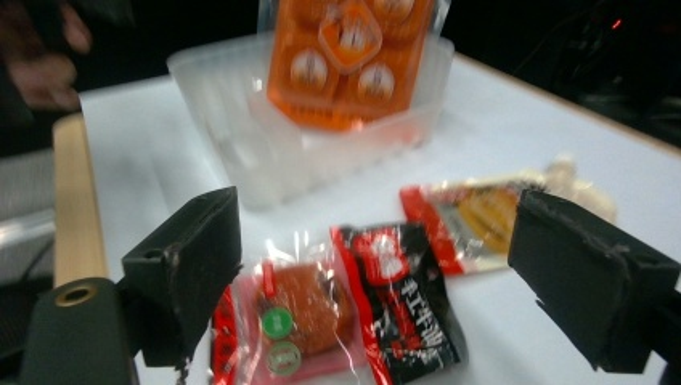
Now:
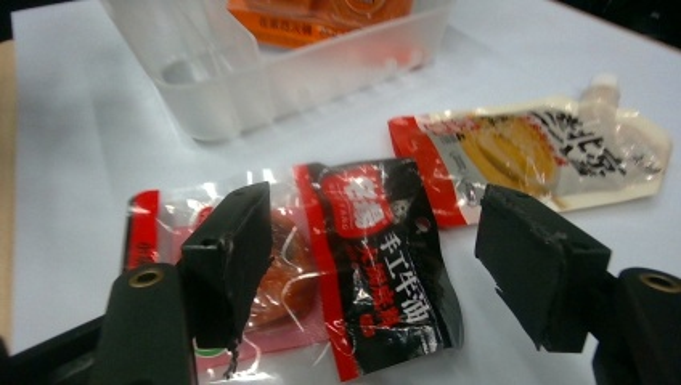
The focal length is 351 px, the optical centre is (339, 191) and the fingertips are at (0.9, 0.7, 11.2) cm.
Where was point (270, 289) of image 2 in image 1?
[323, 324]
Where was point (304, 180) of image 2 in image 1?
[339, 239]
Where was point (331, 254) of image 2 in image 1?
[366, 297]
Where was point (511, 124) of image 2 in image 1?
[494, 193]
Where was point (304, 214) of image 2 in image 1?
[342, 266]
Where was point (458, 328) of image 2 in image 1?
[464, 349]
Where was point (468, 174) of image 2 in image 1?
[464, 233]
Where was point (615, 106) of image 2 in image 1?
[573, 179]
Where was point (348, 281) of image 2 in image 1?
[380, 317]
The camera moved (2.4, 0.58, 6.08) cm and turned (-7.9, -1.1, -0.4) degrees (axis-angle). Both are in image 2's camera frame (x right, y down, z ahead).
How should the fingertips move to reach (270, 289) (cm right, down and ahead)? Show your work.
Match in image 1: (323, 324)
Lens distortion: small
With the camera's turn undone = (323, 324) rotated by (7.9, 1.1, 0.4) degrees = (330, 271)
Shift in x = 330 − 270 = 60 px
Pixels from centre = 330 − 339 = -9 px
Depth = (focal length × move right − pixels from centre × move ahead) ÷ shift = (351 × 2.4 − (-9) × 6.08) ÷ 60 = (842.4 − (-54.72)) ÷ 60 = 897.12 ÷ 60 = 15.0 cm
Right of the camera = (x − centre x) × depth ÷ focal length = (270 − 339) × 15.0 ÷ 351 = -2.9 cm
Down from the camera = (y − centre y) × depth ÷ focal length = (289 − 191) × 15.0 ÷ 351 = 4.2 cm
From the fingertips = (right, down, depth) − fingertips = (-2.9, 4.2, 15.0) − (0.9, 0.7, 11.2) = (-3.8, 3.5, 3.8) cm
Between the fingers? no
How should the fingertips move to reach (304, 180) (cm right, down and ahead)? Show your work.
Match in image 1: (339, 239)
Lens distortion: small
With the camera's turn undone = (339, 239) rotated by (7.9, 1.1, 0.4) degrees = (346, 190)
Shift in x = 346 − 304 = 42 px
Pixels from centre = 346 − 339 = 7 px
Depth = (focal length × move right − pixels from centre × move ahead) ÷ shift = (351 × 2.4 − 7 × 6.08) ÷ 42 = (842.4 − 42.56) ÷ 42 = 799.84 ÷ 42 = 19.0 cm
Right of the camera = (x − centre x) × depth ÷ focal length = (304 − 339) × 19.0 ÷ 351 = -1.9 cm
Down from the camera = (y − centre y) × depth ÷ focal length = (180 − 191) × 19.0 ÷ 351 = -0.6 cm
From the fingertips = (right, down, depth) − fingertips = (-1.9, -0.6, 19.0) − (0.9, 0.7, 11.2) = (-2.8, -1.3, 7.8) cm
Between the fingers? no
